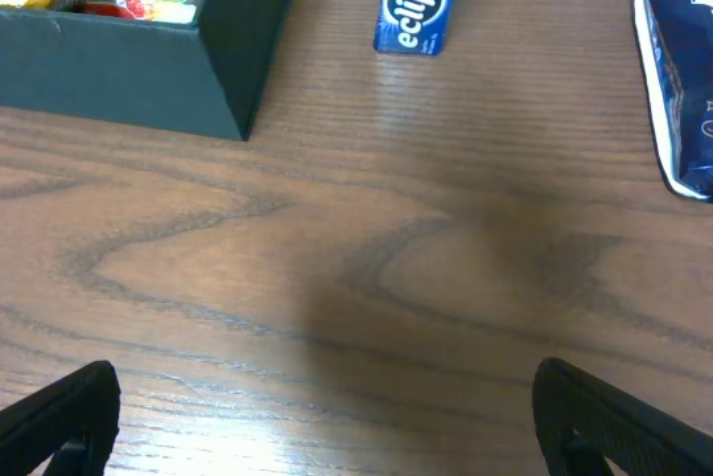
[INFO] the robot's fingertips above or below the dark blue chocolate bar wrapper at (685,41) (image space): below
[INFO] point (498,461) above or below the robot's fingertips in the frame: below
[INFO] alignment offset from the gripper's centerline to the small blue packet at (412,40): right 4.9 cm, up 7.2 cm
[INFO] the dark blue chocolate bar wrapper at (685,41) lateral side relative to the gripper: right
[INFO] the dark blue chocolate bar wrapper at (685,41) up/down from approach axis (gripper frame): up 7.1 cm
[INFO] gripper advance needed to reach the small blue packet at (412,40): 18.5 cm
